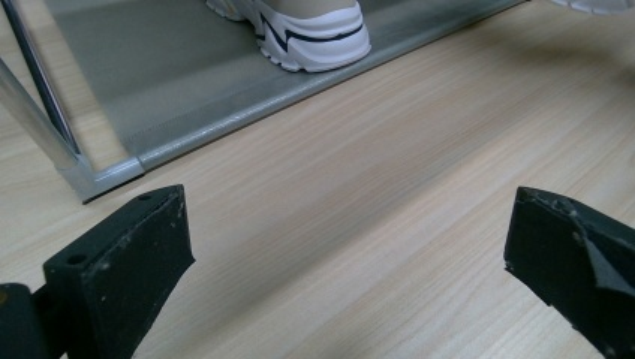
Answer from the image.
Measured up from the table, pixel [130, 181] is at 0.0 centimeters.
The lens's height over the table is 16.7 centimeters.
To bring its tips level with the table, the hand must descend 7.0 centimeters.
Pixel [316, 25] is 3.8 centimeters above the table.
